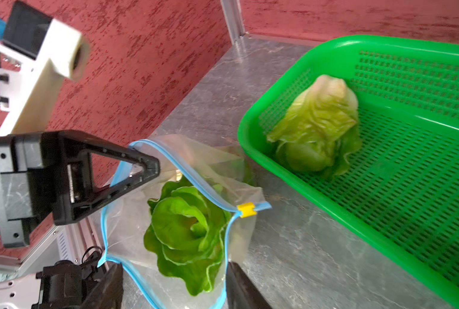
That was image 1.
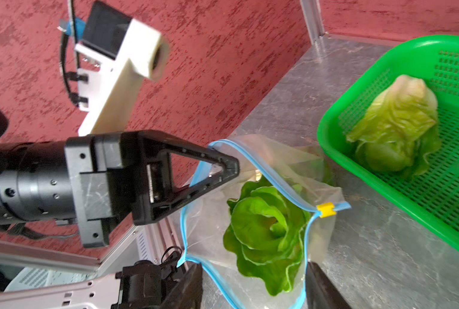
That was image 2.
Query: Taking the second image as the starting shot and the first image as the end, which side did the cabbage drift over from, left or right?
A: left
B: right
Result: B: right
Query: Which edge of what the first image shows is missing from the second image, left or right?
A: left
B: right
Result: B: right
